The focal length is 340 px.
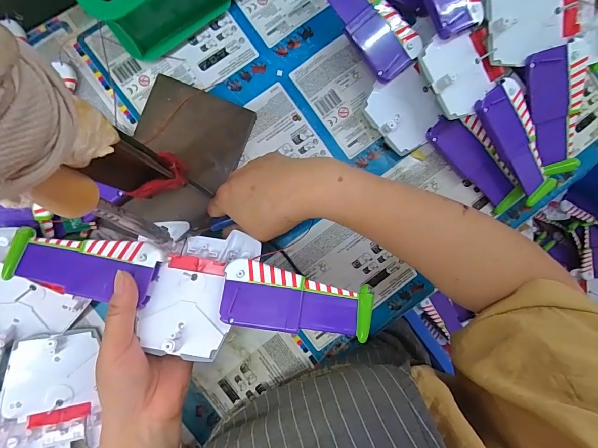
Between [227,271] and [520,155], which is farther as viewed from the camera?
[520,155]

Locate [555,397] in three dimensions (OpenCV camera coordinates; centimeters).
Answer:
(14.8, 10.0, 18.6)

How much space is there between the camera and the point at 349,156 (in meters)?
0.36

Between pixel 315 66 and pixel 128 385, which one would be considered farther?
pixel 315 66

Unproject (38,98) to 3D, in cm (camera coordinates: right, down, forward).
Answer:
(-8.6, -4.1, 11.7)

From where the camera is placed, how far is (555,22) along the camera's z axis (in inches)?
12.26

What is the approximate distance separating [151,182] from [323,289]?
174mm

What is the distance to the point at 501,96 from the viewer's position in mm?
314

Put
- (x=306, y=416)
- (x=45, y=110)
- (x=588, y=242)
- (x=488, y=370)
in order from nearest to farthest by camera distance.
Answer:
1. (x=45, y=110)
2. (x=488, y=370)
3. (x=306, y=416)
4. (x=588, y=242)

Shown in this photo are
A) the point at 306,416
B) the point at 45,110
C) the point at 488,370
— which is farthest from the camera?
the point at 306,416

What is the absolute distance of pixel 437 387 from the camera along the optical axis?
0.23m

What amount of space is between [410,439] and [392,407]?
2.4 cm

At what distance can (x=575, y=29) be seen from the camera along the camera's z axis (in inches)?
12.18

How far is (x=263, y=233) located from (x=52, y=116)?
0.18 m

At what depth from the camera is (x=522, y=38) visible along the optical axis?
0.31 metres

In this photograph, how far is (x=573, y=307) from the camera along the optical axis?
0.22m

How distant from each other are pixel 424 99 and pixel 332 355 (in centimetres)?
27.8

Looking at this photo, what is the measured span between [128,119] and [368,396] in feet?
1.10

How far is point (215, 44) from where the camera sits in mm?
360

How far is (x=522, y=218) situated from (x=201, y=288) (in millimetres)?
333

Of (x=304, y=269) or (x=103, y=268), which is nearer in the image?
(x=103, y=268)

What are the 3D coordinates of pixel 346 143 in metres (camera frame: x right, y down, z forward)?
(0.050, -0.084, 0.360)

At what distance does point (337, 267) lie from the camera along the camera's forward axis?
359mm
